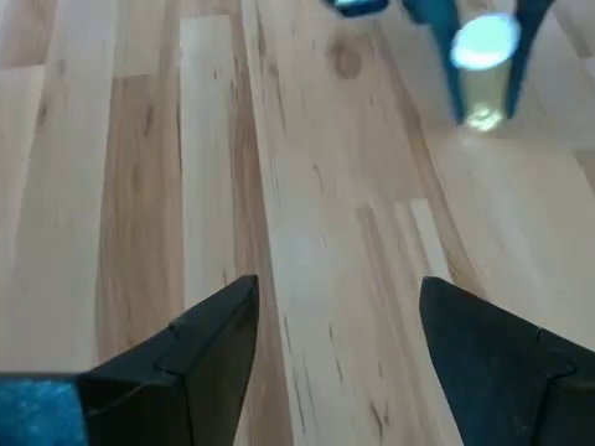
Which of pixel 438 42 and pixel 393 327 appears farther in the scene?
pixel 438 42

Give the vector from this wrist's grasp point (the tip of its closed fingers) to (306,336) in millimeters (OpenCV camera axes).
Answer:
(-9, 34, 83)

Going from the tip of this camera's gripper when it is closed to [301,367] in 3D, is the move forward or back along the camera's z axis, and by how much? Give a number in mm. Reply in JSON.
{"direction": "forward", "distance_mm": 77}

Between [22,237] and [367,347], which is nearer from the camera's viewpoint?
[367,347]

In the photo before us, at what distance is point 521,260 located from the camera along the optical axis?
0.672 feet

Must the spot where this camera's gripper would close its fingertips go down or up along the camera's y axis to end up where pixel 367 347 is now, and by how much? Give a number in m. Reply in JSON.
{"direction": "down", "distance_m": 0.039}

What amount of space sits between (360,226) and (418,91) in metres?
0.105

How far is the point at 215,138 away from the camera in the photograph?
24.3cm

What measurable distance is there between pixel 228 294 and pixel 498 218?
178 millimetres

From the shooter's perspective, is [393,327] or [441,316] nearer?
[441,316]

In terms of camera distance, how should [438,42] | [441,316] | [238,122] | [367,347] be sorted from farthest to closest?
[238,122]
[438,42]
[367,347]
[441,316]

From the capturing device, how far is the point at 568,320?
191 mm

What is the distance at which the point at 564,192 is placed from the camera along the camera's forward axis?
0.222m

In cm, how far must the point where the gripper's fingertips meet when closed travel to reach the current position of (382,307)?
9.5

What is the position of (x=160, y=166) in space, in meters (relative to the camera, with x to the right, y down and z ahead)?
(-0.079, -0.033, 0.235)

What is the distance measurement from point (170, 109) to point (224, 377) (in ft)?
0.702

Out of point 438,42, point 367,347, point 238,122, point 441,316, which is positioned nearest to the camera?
point 441,316

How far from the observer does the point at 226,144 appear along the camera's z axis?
0.790 ft

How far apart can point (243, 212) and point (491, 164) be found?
146 mm

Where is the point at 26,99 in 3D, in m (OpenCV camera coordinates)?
(-0.172, -0.078, 0.259)

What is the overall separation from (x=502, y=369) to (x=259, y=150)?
0.192 m

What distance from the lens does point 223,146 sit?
24.0cm

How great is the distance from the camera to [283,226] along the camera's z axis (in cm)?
21.7

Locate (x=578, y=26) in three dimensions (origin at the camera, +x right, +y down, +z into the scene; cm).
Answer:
(20.1, -14.1, 27.9)

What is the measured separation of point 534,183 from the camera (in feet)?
0.736

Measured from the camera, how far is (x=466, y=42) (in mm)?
200

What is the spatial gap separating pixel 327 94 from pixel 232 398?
213 millimetres
